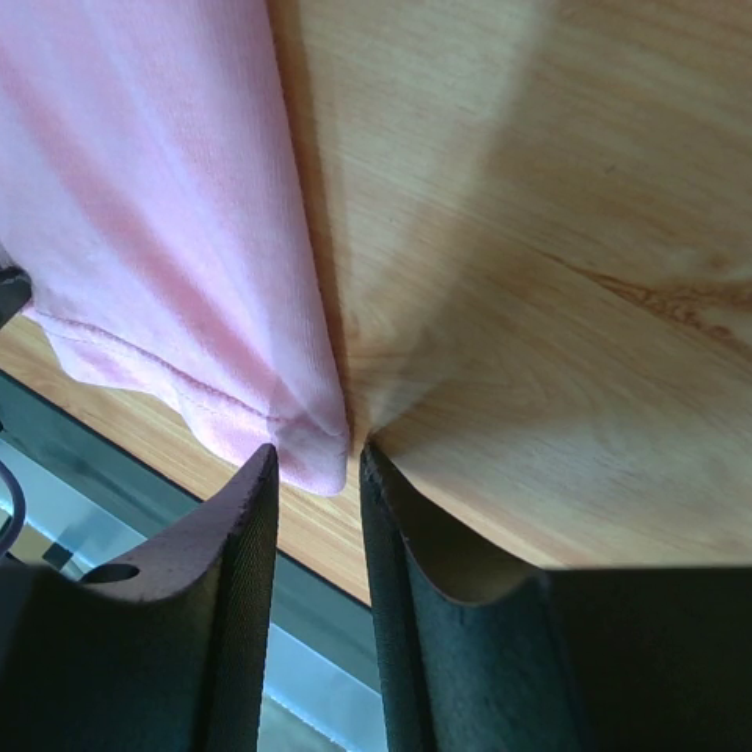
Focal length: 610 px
How far do I need to slide sideways to line up with the pink cloth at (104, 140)? Use a full sentence.
Measured left/right from the fingertips, the pink cloth sits 3.9 cm left.
Along the viewing direction, how far away is the pink cloth? Use a full sentence.
The distance from the camera to the pink cloth comes out to 10.9 cm.
